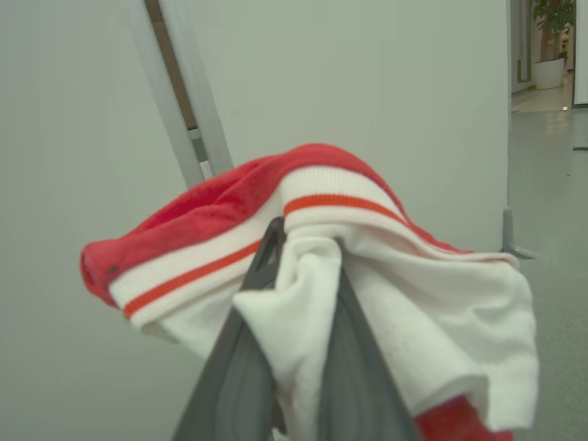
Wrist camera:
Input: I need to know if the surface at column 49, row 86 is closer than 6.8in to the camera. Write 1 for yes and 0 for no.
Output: 0
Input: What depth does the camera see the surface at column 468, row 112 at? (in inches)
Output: 33.4in
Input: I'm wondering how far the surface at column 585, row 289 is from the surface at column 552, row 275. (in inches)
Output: 2.3in
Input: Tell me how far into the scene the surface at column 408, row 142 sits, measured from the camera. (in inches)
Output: 29.2in
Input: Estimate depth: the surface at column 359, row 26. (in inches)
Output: 23.5in
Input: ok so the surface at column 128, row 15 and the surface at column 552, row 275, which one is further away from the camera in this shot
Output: The surface at column 552, row 275
